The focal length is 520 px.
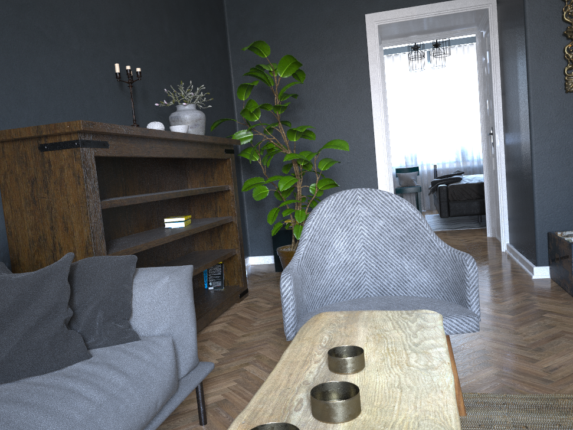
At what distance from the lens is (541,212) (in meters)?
3.63

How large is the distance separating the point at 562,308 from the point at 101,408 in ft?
8.48

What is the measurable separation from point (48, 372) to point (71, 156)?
0.99 meters

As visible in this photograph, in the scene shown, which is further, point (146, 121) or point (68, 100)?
point (146, 121)

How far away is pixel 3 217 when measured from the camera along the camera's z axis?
2236 mm

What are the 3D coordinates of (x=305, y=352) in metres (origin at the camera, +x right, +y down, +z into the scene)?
(0.04, 0.27, 1.01)

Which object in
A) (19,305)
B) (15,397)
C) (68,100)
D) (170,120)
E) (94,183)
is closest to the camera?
(15,397)

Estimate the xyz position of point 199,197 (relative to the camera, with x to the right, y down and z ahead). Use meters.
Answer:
(-0.66, -0.13, 3.94)

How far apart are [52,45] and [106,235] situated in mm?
1002

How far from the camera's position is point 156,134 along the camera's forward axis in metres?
2.63

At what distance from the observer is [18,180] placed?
2179mm

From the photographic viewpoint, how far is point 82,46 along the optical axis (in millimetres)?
2877

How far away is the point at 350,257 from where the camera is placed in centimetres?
195

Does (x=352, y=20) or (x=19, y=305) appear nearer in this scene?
(x=19, y=305)

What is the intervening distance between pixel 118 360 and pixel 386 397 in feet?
3.23

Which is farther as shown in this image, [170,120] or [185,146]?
[170,120]

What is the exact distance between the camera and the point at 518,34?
3767 mm

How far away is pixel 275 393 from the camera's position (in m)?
0.83

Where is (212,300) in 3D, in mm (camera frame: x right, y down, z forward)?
(-499, 576, 3510)

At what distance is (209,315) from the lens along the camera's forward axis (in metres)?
3.21

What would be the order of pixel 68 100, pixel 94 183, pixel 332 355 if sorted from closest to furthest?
pixel 332 355 < pixel 94 183 < pixel 68 100

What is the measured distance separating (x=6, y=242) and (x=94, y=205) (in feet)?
1.46

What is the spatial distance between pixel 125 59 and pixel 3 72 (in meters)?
1.08
